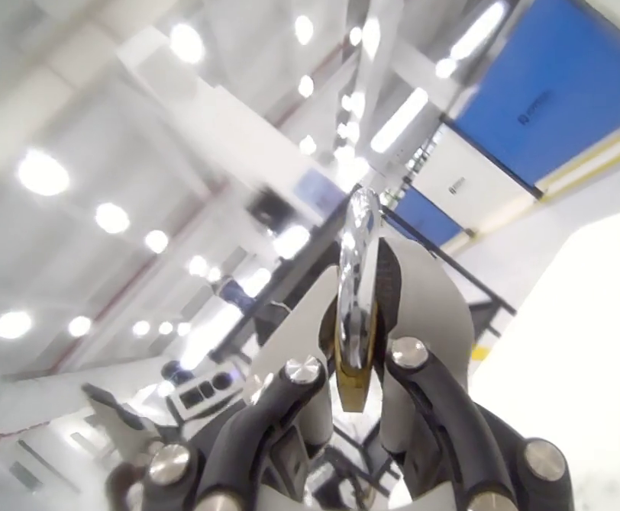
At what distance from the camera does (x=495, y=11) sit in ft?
15.89

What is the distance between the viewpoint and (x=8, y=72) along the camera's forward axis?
2583 millimetres

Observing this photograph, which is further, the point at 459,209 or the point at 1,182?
the point at 459,209

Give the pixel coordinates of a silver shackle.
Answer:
(360, 229)

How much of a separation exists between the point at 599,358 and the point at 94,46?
10.541 ft

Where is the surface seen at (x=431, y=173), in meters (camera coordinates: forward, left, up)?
(3.501, -1.178, 0.818)

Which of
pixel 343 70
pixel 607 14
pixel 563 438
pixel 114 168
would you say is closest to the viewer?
pixel 563 438

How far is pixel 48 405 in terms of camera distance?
429.1 centimetres

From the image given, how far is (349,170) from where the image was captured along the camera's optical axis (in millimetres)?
5813

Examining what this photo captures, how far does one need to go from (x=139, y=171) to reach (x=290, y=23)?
2.13m

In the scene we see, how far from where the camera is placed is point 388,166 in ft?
18.79

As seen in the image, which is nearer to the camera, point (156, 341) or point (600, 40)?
point (600, 40)

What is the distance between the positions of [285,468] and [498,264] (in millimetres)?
3223

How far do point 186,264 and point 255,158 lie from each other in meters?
2.81

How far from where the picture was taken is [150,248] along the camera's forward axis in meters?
4.67

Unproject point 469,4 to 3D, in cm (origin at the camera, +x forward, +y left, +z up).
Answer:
(530.0, -240.8, 385.4)

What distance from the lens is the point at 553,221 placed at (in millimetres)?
2389

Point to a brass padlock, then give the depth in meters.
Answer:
[349, 374], 0.096 meters

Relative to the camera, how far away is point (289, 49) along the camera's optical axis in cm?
405.9
